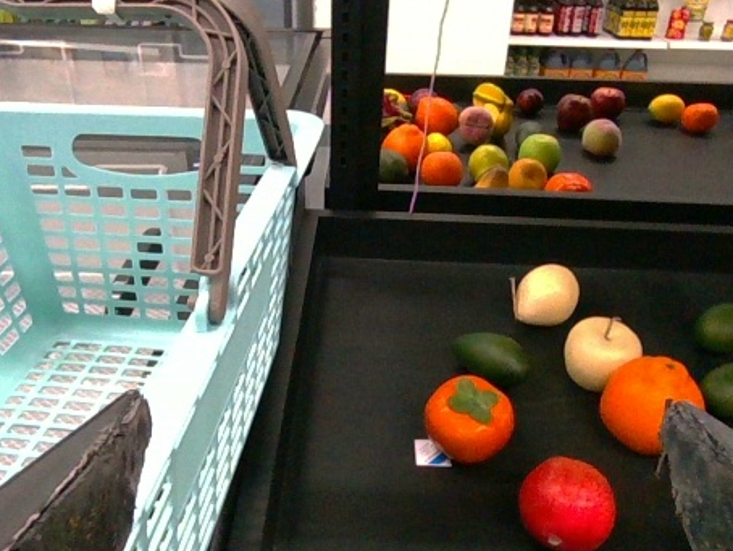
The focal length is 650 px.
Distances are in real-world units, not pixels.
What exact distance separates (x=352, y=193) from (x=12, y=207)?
54.0 cm

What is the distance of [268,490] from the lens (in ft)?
1.682

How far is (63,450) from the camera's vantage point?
81mm

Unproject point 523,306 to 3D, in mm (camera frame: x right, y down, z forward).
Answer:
(201, 39, 831)

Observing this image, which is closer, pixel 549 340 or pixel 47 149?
pixel 47 149

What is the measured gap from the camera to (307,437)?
66.6 centimetres

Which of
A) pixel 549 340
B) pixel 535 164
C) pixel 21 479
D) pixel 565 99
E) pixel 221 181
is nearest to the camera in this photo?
pixel 21 479

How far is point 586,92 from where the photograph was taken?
5.645 feet

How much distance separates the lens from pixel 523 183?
3.798 feet

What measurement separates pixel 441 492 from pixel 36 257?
420mm

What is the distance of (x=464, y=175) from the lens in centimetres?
128.8

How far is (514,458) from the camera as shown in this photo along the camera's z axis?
65.8 centimetres

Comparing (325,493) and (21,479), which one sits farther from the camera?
(325,493)

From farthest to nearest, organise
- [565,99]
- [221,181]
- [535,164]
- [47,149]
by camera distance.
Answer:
[565,99] → [535,164] → [47,149] → [221,181]

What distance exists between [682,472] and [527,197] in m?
0.983

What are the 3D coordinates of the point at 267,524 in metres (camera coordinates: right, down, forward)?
(-0.079, 0.198, 0.508)

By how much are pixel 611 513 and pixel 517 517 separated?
90mm

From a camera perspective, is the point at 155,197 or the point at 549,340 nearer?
the point at 155,197

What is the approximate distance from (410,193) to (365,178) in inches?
4.19

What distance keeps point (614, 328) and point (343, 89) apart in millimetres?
470

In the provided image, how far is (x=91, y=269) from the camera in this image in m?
0.524

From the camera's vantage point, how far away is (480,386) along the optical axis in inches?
25.43

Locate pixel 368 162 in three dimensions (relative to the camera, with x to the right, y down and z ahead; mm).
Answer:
(3, -167, 955)
